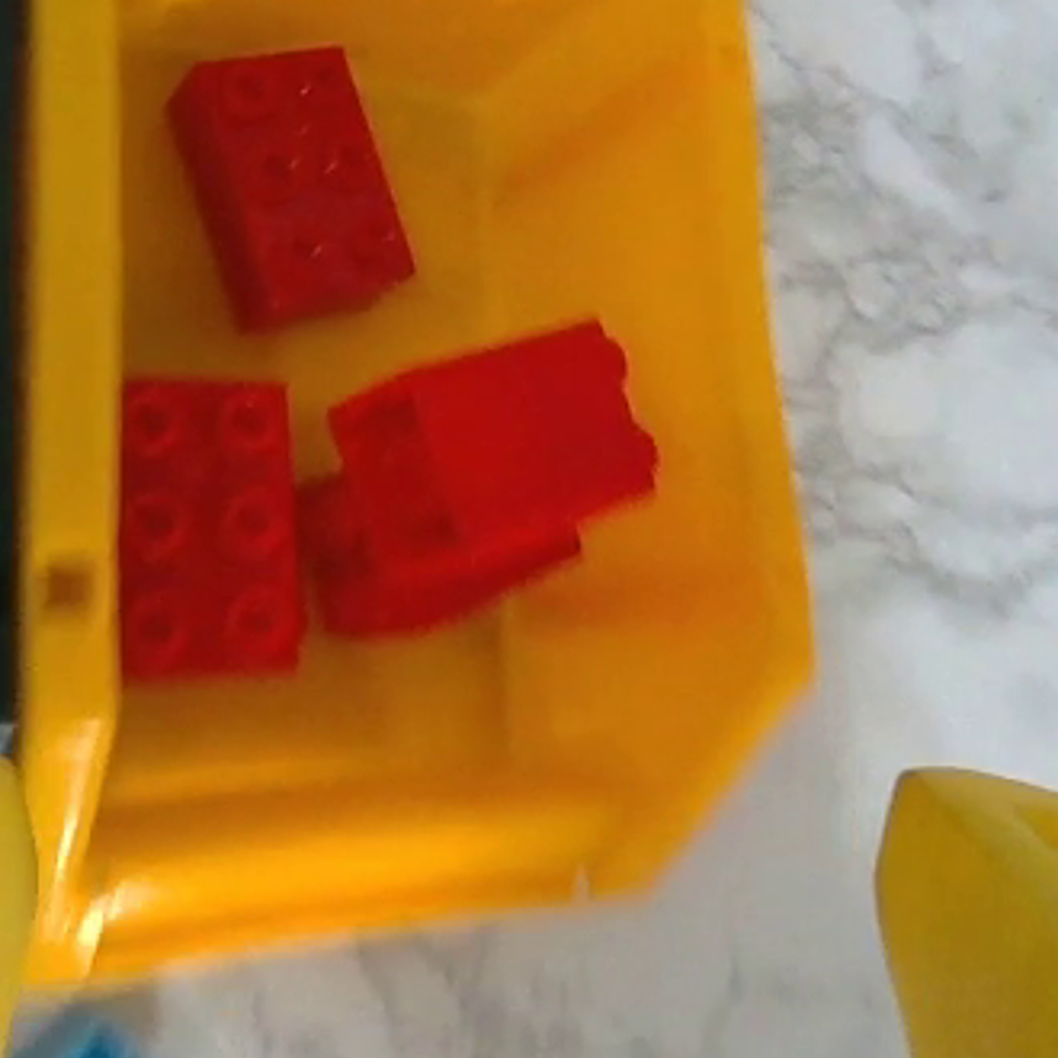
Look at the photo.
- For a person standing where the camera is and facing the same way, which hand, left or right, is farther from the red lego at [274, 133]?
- right
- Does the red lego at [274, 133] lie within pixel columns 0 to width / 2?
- yes
